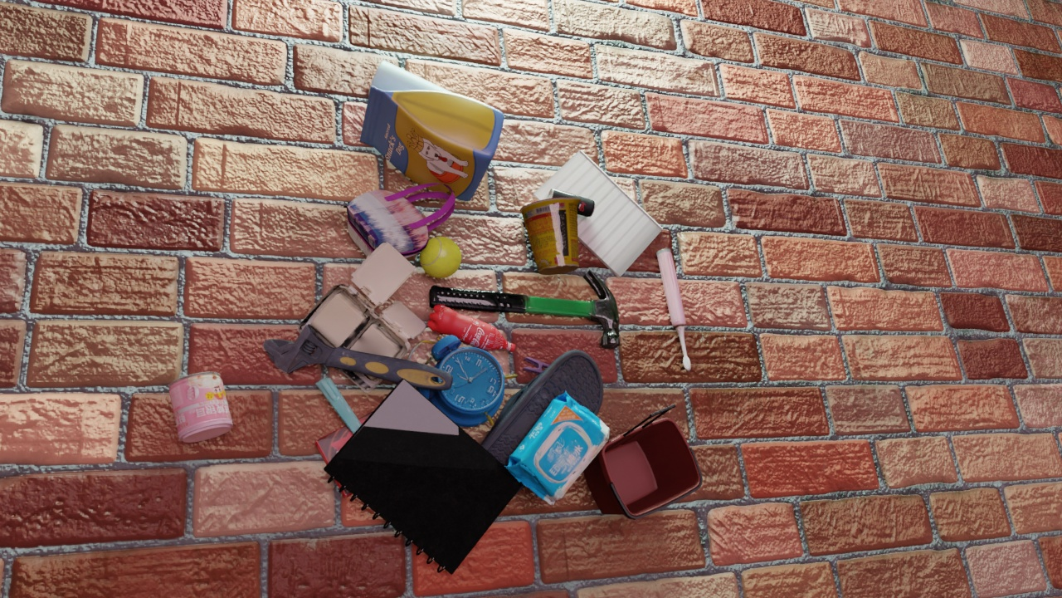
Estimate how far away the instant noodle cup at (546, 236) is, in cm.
126.8
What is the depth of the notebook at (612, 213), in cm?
136.2
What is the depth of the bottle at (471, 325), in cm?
118.1
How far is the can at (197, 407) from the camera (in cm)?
100.3
